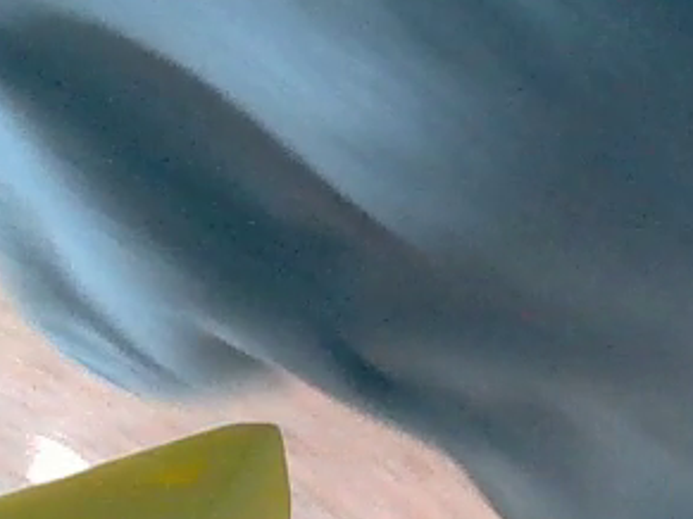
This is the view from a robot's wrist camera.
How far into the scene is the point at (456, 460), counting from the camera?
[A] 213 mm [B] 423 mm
A

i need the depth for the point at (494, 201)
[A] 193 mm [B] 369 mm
A

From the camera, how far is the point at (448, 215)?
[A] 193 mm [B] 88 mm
A

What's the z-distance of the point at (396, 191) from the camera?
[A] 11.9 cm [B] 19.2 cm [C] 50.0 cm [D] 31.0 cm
B

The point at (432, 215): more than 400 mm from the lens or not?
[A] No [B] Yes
A

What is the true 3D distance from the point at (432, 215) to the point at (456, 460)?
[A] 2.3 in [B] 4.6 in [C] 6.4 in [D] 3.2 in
A

